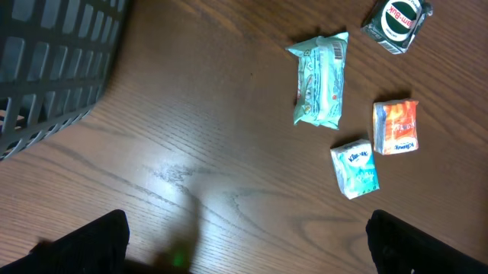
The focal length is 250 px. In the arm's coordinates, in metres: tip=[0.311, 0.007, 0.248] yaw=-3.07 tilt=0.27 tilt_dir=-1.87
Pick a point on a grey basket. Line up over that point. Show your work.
Grey basket: pixel (59, 33)
Where the gripper would land: (227, 124)
Offset right in the picture: about -0.119 m
Offset up in the picture: about 0.088 m
Picture right, in the arm's axes = (cos(yaw), sin(yaw)) = (cos(-3.07), sin(-3.07)) = (-0.997, -0.072)
Picture up, in the arm's axes = (-sin(yaw), cos(yaw)) = (0.072, -0.997)
Move = offset right * picture right + offset up * picture up = -0.119 * (-0.997, -0.072) + 0.088 * (0.072, -0.997) = (0.125, -0.079) m
New position = tip + move = (0.311, 0.007) + (0.125, -0.079) = (0.436, -0.072) m
Distance to move = sqrt(0.125^2 + (-0.079)^2) = 0.148 m
Lined up before the move (within 0.02 m)? 0.148 >= 0.02, so no
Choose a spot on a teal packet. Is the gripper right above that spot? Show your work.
Teal packet: pixel (321, 52)
Where the gripper would land: (227, 124)
Offset right in the picture: about 0.113 m
Offset up in the picture: about 0.095 m
Picture right, in the arm's axes = (cos(yaw), sin(yaw)) = (cos(-3.07), sin(-3.07)) = (-0.997, -0.072)
Picture up, in the arm's axes = (-sin(yaw), cos(yaw)) = (0.072, -0.997)
Move = offset right * picture right + offset up * picture up = 0.113 * (-0.997, -0.072) + 0.095 * (0.072, -0.997) = (-0.106, -0.103) m
New position = tip + move = (0.311, 0.007) + (-0.106, -0.103) = (0.205, -0.096) m
Distance to move = sqrt((-0.106)^2 + (-0.103)^2) = 0.148 m
Lined up (within 0.02 m)? 0.148 >= 0.02, so no
